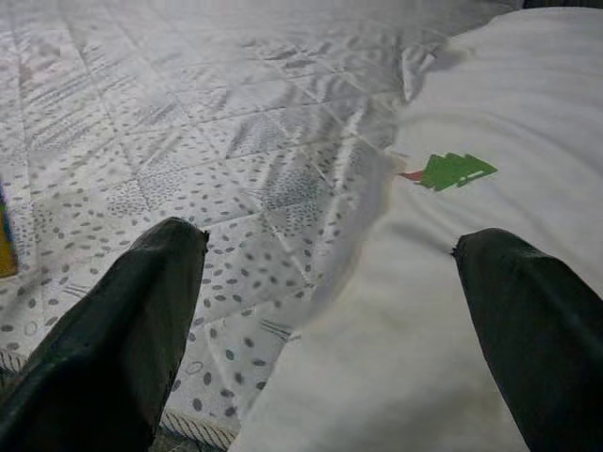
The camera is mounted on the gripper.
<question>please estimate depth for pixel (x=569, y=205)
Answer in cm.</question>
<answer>19.3cm.</answer>
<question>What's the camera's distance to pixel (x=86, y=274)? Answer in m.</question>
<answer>Looks like 0.321m.</answer>
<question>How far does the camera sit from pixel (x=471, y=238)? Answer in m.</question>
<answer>Approximately 0.099m.</answer>
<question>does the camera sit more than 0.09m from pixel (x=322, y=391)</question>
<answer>yep</answer>
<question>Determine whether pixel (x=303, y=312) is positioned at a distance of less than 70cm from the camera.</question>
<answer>yep</answer>
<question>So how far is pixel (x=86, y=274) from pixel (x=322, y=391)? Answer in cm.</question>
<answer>They're about 23.0cm apart.</answer>
